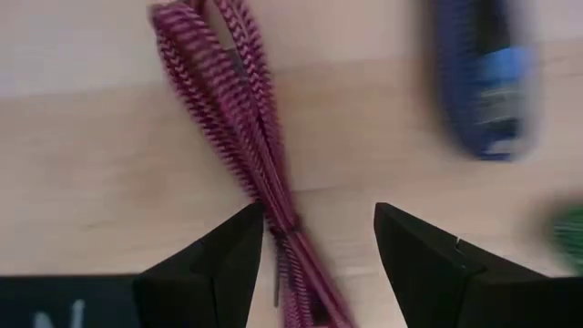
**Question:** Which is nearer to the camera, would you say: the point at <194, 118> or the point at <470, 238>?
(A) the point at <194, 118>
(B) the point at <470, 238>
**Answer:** A

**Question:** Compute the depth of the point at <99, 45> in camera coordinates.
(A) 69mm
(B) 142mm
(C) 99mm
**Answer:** C

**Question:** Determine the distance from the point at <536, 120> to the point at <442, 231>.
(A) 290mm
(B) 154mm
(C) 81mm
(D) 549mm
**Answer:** C

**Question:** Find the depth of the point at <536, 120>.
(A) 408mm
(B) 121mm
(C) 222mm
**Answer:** B

